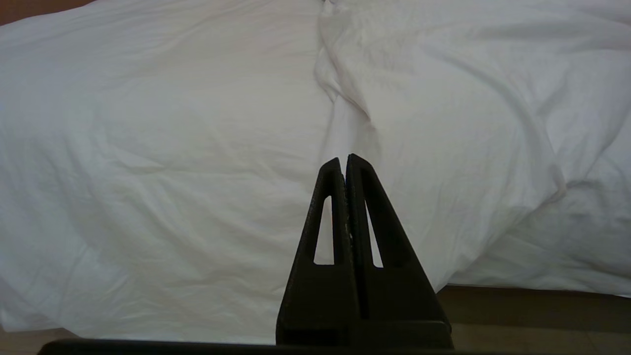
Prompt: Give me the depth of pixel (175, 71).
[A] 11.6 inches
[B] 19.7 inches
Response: [B]

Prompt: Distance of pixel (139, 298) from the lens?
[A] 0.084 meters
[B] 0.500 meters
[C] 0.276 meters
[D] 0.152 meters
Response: [B]

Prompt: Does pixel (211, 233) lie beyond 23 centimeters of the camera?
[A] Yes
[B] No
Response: [A]

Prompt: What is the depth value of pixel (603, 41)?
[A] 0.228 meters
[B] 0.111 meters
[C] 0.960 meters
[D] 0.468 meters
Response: [D]

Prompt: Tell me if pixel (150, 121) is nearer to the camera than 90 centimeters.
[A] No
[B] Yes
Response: [B]

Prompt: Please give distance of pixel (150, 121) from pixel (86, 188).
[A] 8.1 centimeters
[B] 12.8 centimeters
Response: [B]

